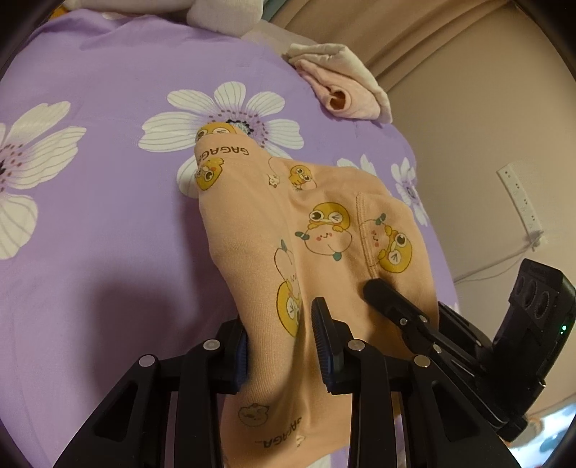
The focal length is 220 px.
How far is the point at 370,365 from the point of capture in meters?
0.066

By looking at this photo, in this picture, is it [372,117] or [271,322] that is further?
[372,117]

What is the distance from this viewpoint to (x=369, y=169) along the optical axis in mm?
445

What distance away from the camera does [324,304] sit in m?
0.111

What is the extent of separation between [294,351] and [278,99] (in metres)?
0.400

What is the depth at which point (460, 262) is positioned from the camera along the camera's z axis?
2.738 feet

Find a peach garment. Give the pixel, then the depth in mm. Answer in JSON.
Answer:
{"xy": [324, 223], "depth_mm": 171}

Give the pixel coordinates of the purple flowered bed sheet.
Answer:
(90,216)

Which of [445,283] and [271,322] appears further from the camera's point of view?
[445,283]

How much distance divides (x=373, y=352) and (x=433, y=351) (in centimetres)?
4.7

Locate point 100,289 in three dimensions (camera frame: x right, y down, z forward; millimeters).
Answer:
(-129, 29, 111)

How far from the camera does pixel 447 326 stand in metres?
0.139

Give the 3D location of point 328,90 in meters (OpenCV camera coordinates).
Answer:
(0.088, -0.336, 0.383)

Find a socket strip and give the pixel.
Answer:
(520,202)

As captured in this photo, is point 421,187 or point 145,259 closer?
point 145,259

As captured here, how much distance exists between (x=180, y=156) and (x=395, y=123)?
137.2 centimetres

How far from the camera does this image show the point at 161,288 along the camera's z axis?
0.466ft

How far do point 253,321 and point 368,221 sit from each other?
12.0 centimetres

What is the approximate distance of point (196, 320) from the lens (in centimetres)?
14.7

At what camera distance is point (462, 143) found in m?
0.784
